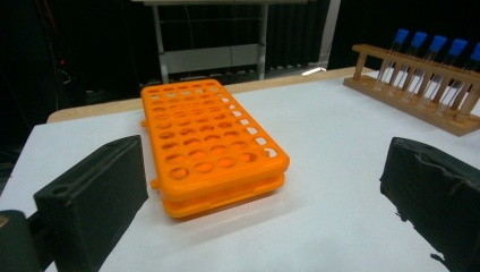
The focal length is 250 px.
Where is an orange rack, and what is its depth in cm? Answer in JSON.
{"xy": [222, 161], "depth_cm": 23.9}
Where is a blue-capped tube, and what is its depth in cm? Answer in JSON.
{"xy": [459, 44], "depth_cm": 37.0}
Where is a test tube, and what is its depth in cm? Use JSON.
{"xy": [402, 33], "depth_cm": 43.5}
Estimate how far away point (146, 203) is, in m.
0.253
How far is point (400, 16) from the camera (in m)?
1.139
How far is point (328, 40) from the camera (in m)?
2.707
